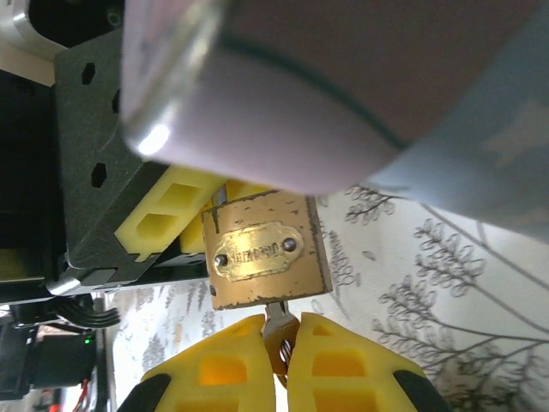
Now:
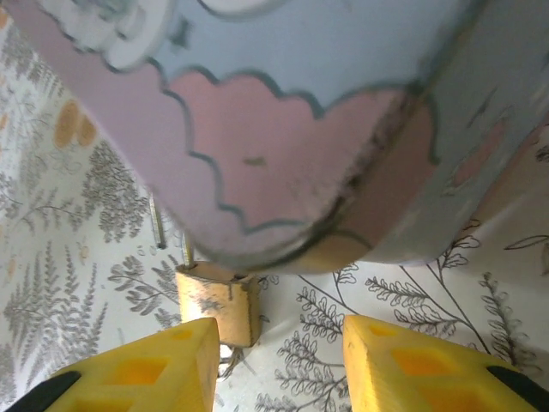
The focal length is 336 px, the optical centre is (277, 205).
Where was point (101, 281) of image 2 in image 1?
hidden
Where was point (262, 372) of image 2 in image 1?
[357, 319]
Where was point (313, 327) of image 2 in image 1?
[433, 273]
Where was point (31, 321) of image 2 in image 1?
hidden
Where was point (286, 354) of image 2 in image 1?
[390, 302]
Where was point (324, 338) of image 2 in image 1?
[447, 290]
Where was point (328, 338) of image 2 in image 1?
[454, 291]
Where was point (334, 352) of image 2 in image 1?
[458, 311]
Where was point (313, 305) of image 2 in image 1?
[437, 245]
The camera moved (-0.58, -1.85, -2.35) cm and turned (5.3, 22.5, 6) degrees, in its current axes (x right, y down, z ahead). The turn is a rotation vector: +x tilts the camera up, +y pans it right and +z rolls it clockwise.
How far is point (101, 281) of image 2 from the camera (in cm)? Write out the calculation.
Same point in image 1: hidden, so can't triangulate
Estimated depth ≈ 19.2 cm
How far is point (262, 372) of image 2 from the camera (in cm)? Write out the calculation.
Same point in image 1: (357, 319)
Lens distortion: small
Without the rotation = (357, 319) rotated by (-5.3, -22.5, -6) degrees = (237, 350)
Parallax in x = 237 − 262 = -25 px
Pixels from centre = 237 − 277 = -40 px
Depth = (focal length × move right − pixels from centre × move ahead) ÷ parallax = (336 × (-0.58) − (-40) × (-2.35)) ÷ (-25) = (-194.88 − 94) ÷ (-25) = -288.88 ÷ (-25) = 11.6 cm
